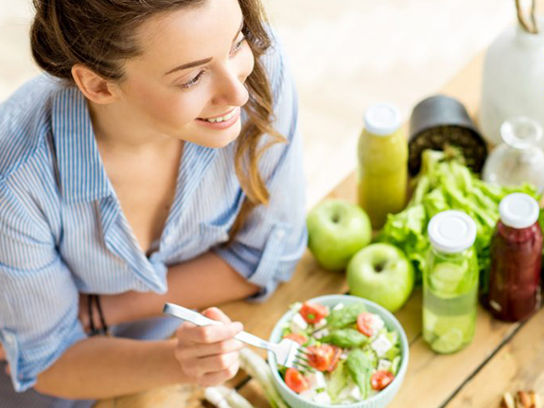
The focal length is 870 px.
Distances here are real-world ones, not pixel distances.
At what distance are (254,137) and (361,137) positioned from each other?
0.90 ft

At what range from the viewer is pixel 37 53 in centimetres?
131

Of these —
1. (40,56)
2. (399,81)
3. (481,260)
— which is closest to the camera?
(40,56)

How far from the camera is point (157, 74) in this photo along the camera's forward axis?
122 centimetres

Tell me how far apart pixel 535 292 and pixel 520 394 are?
0.19m

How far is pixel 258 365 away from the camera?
60.1 inches

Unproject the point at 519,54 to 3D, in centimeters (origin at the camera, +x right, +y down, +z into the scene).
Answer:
(48, -29, 169)

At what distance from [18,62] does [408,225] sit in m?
2.33

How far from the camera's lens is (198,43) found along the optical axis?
118 cm

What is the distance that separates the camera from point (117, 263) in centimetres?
157

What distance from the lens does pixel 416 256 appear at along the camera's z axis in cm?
158

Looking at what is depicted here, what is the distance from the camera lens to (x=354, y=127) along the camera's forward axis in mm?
3040

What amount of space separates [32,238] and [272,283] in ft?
1.53

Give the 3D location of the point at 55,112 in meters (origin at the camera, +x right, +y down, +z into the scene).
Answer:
(-0.36, -0.15, 1.43)

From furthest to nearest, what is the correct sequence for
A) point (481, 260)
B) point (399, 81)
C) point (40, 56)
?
point (399, 81) > point (481, 260) > point (40, 56)

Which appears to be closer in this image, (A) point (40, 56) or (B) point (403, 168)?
(A) point (40, 56)

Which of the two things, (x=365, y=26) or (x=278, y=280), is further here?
(x=365, y=26)

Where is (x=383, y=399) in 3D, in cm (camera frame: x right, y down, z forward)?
(18, 32, 140)

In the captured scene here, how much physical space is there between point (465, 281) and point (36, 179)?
724 mm

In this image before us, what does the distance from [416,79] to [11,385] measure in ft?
6.21

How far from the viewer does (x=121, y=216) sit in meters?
1.50

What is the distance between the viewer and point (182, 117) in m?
1.27
